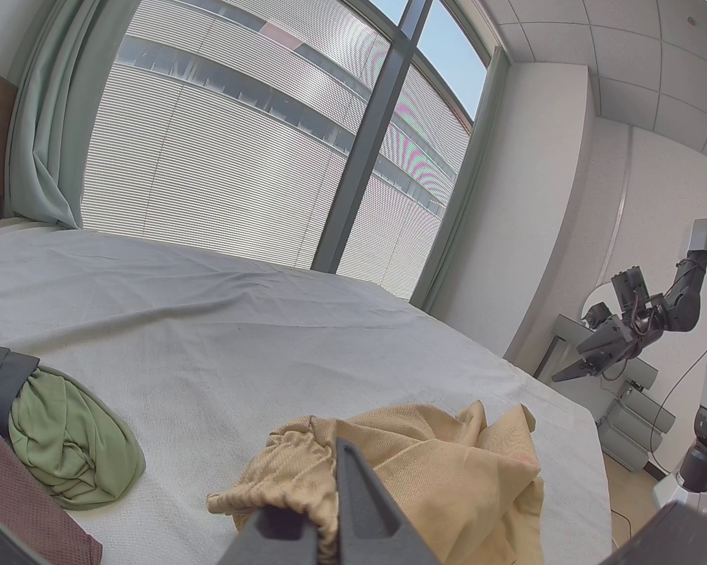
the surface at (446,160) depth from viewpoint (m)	1.944
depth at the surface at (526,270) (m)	1.755
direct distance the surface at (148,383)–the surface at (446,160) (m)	2.287
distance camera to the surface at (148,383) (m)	0.224
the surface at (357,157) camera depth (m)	1.447
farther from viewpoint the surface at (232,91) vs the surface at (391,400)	surface at (232,91)
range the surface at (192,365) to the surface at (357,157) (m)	1.463
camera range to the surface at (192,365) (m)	0.291
